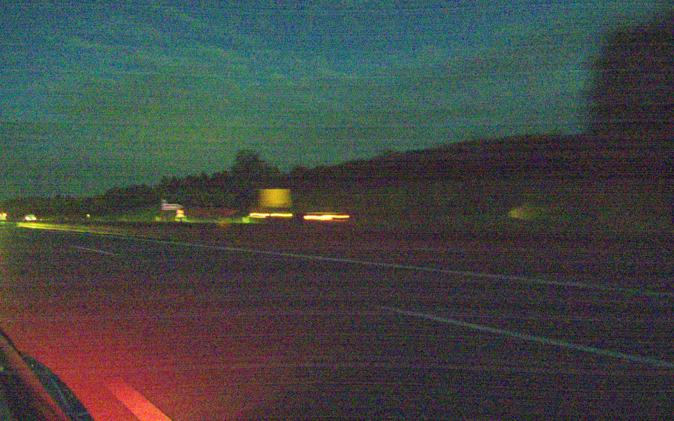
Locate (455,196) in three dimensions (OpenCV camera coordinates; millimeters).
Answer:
(12656, -1298, 35946)

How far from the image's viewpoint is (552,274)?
7728mm

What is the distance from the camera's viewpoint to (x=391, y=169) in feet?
150

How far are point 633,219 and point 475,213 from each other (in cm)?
1100

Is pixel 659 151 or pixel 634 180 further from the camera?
pixel 634 180

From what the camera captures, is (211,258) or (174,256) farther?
(174,256)

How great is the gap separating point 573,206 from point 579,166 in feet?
26.1

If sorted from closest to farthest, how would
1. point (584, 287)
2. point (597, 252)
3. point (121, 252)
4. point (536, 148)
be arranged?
1. point (584, 287)
2. point (597, 252)
3. point (121, 252)
4. point (536, 148)

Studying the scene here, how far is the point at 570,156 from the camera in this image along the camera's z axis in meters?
34.4

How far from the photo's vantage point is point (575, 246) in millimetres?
7826

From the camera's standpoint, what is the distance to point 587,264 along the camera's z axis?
7.58 metres

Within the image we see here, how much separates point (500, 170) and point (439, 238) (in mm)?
31785

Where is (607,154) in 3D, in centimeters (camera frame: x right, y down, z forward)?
(2202, -425, 2800)

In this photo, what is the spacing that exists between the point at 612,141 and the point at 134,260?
3275cm

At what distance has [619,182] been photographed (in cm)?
2805

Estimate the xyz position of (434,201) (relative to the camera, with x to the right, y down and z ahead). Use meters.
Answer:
(10.80, -0.84, 36.89)

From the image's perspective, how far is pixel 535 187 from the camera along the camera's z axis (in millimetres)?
31912

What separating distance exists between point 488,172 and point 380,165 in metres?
13.6

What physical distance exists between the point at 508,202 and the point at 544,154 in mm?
7313

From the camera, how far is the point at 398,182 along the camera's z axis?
44154mm

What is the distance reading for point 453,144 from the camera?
45.2 m

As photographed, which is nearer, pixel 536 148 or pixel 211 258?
pixel 211 258

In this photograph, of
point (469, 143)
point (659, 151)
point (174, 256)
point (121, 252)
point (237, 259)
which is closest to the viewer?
point (237, 259)
